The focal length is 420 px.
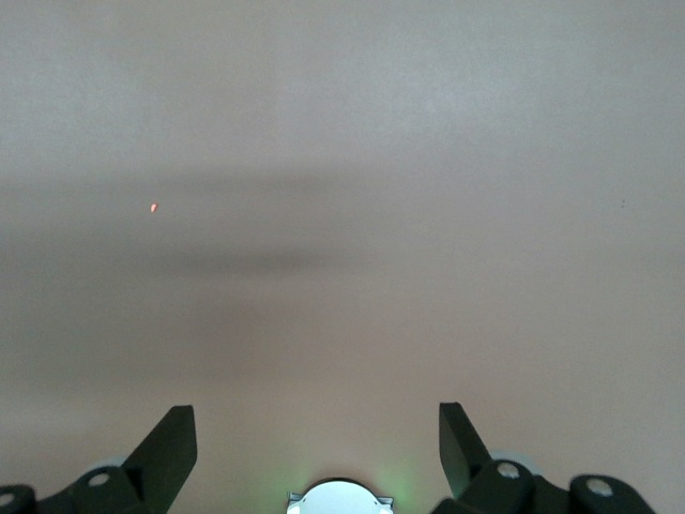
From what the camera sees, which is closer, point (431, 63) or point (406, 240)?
point (431, 63)

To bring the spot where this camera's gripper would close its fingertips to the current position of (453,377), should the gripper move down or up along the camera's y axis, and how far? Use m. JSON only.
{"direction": "down", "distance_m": 0.126}

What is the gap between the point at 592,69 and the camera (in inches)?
19.95

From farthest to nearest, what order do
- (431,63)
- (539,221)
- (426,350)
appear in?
(426,350), (539,221), (431,63)

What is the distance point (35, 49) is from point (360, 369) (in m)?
0.619

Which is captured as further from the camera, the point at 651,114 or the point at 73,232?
the point at 73,232

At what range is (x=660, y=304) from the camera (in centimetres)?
59.7

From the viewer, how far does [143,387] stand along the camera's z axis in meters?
0.673

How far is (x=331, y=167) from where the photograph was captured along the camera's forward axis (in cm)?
55.6

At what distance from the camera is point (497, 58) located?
507 millimetres

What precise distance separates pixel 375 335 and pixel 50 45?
58.1 cm

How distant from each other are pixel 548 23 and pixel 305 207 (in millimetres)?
376

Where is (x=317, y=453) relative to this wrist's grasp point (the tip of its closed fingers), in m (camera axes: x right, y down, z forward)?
(-0.036, 0.271, 0.536)

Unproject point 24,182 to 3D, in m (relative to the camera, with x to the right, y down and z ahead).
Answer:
(-0.452, -0.107, 0.577)

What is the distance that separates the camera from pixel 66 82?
535 millimetres

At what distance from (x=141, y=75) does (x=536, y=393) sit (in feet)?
2.398

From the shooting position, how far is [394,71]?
517 mm

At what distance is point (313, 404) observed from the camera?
0.670 m

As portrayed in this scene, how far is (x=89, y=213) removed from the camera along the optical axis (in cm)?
58.7

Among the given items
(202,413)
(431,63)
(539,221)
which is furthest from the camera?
(202,413)

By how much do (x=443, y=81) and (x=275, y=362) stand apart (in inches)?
18.45

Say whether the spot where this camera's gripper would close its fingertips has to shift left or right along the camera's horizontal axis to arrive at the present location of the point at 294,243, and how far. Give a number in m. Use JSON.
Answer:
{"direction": "left", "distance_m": 0.061}

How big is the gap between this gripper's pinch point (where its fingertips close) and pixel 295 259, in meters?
0.442

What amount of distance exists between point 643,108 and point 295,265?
0.497 metres

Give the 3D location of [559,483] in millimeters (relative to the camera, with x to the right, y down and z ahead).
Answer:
(365, 383, 699)

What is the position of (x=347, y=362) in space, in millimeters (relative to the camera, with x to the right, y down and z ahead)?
(3, 161, 645)
